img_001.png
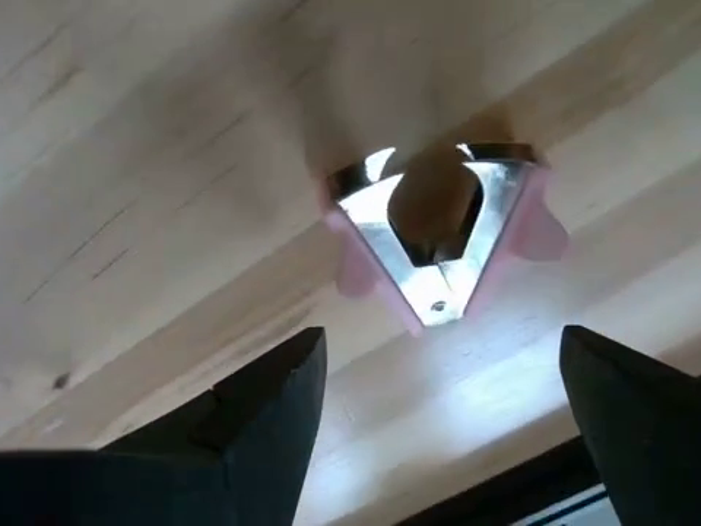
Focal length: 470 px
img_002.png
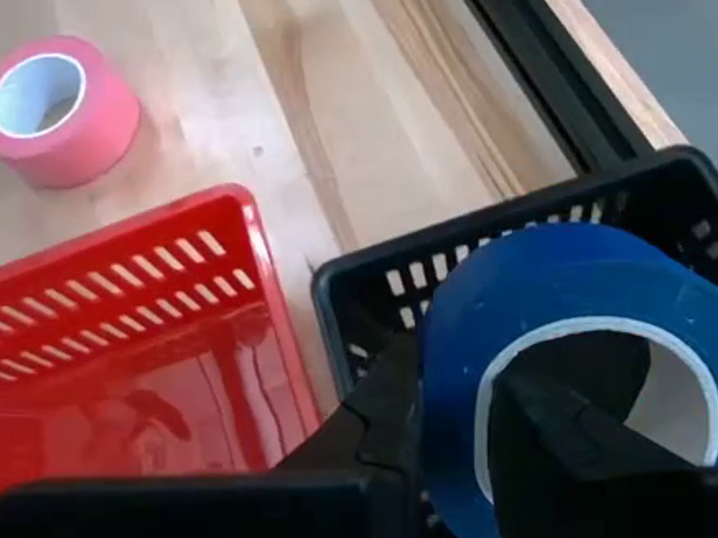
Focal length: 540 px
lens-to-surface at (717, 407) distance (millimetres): 86
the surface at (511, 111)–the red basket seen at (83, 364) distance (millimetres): 192
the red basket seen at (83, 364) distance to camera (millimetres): 205
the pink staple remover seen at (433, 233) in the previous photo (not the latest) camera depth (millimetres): 115
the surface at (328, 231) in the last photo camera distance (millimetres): 210
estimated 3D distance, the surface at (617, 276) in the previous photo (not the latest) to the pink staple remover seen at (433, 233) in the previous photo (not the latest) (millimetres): 60
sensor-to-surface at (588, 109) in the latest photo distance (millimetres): 192
